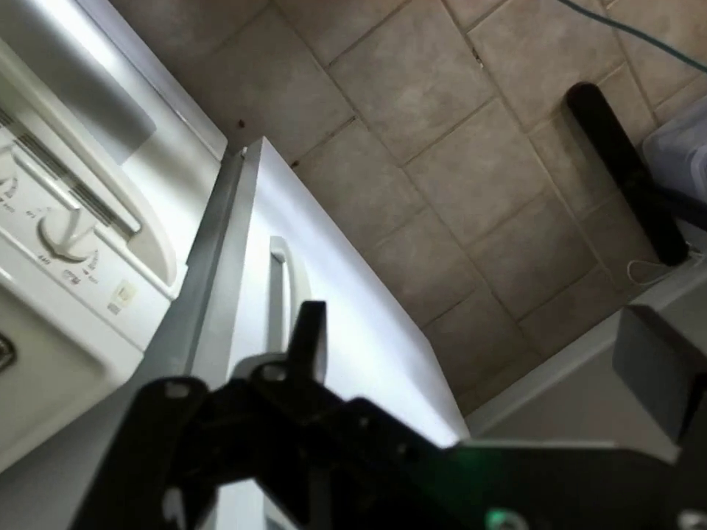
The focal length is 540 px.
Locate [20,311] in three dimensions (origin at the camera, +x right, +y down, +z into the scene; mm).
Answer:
(-263, 36, 435)

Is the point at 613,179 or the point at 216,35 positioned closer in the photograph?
the point at 216,35

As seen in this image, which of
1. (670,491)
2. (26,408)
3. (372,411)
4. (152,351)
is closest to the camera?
(670,491)

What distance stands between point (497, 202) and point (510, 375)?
571mm

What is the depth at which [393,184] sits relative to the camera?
4.488ft

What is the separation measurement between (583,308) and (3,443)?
1494 mm

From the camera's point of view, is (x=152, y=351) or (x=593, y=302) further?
(x=593, y=302)

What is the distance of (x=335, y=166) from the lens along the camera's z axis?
1333 millimetres

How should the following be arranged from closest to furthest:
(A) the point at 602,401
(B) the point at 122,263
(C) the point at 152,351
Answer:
(B) the point at 122,263, (C) the point at 152,351, (A) the point at 602,401

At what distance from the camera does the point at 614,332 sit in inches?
62.23

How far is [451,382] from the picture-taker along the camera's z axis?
1.641 meters

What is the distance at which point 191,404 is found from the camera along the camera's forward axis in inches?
4.11

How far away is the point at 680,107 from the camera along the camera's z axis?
136.9cm

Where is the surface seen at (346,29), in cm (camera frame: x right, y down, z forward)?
(-1.5, -52.5, 120.5)

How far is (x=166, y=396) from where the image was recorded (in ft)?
0.346

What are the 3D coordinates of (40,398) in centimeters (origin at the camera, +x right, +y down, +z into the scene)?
(-26.2, 11.2, 46.0)

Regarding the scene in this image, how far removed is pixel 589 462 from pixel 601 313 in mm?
1677

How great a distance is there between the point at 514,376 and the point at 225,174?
1077 mm

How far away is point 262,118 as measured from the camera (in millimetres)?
1265

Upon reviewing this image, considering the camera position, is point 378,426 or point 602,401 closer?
point 378,426

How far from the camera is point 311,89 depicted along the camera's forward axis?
125.1cm

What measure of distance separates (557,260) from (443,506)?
5.092 feet

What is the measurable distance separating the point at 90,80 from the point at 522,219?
1079mm
